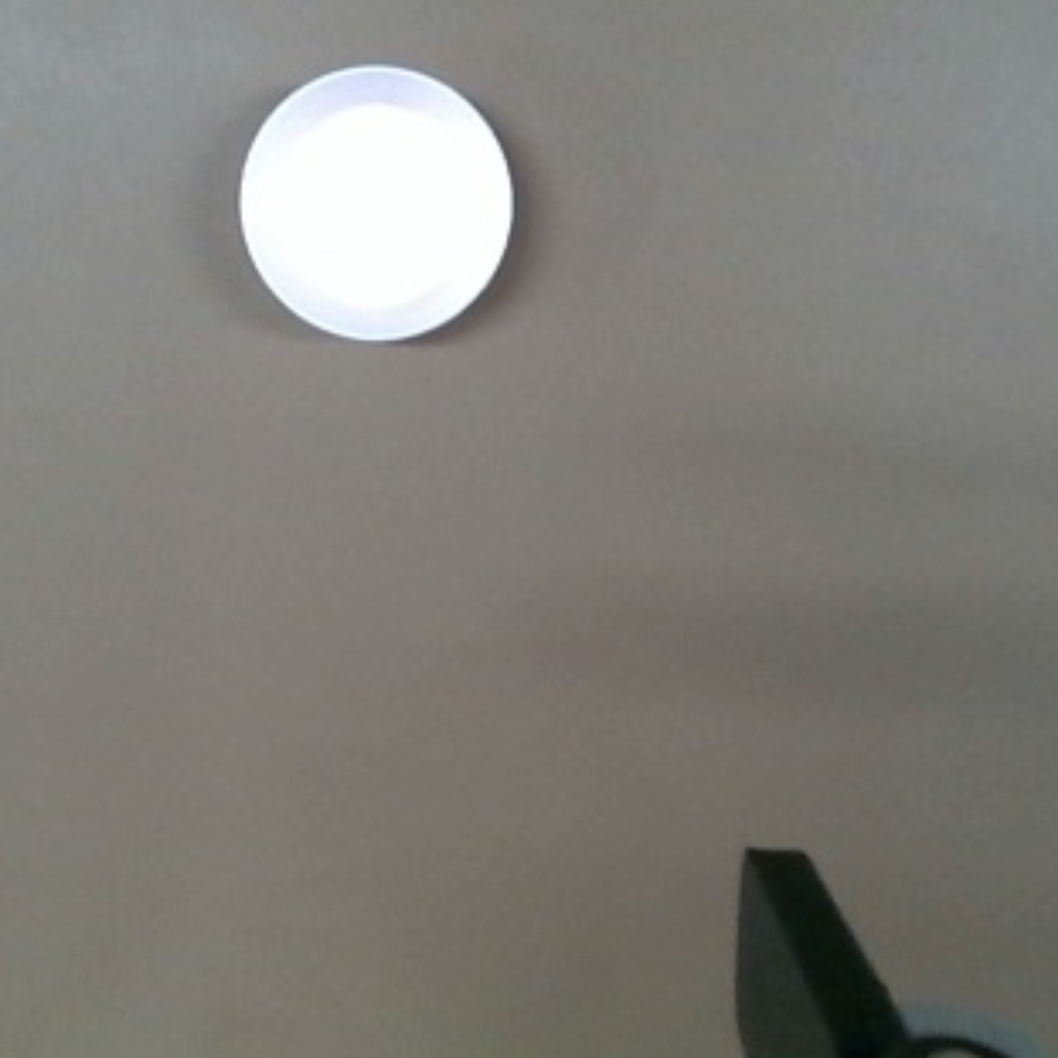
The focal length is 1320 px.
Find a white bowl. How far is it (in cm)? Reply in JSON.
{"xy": [375, 199], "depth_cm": 61.6}
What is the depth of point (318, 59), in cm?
61.8
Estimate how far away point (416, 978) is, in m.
0.680
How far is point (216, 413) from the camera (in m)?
0.640
